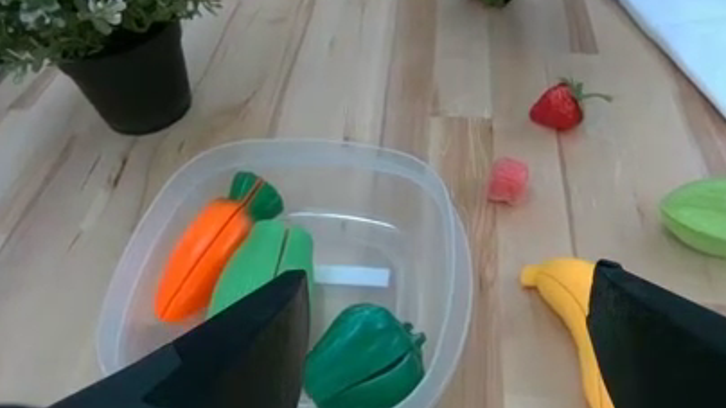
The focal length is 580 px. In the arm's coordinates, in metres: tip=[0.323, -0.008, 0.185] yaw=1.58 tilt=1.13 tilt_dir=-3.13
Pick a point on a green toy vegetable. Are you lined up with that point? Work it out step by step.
Green toy vegetable: at (367, 358)
Spot straight below the gripper: below the picture
Gap right in the picture ≈ -0.022 m
Gap up in the picture ≈ 0.065 m
Picture right, in the arm's axes = (cos(yaw), sin(yaw)) = (cos(1.58), sin(1.58)) = (-0.009, 1.000)
Picture up, in the arm's axes = (-sin(yaw), cos(yaw)) = (-1.000, -0.009)
Move = gap right · picture right + gap up · picture up = -0.022 · (-0.009, 1.000) + 0.065 · (-1.000, -0.009) = (-0.065, -0.023) m
Target = tip + move = (0.323, -0.008) + (-0.065, -0.023) = (0.258, -0.031) m
Distance to move = √((-0.065)² + (-0.023)²) = 0.069 m
Lined up (within 0.02 m)? 0.069 ≥ 0.02, so no
